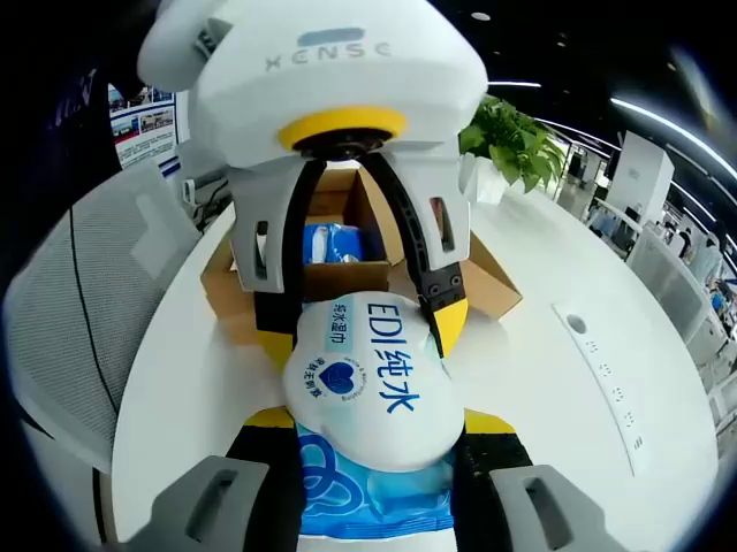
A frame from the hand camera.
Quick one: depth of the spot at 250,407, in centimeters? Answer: 16.9 cm.
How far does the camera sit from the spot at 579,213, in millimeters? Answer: 3404 mm.
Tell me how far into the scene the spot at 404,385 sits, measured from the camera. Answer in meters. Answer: 0.089 m.
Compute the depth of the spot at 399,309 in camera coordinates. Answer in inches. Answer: 5.0 in.
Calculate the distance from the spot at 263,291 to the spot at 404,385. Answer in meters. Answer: 0.077 m.
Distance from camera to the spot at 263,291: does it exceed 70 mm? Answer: Yep.
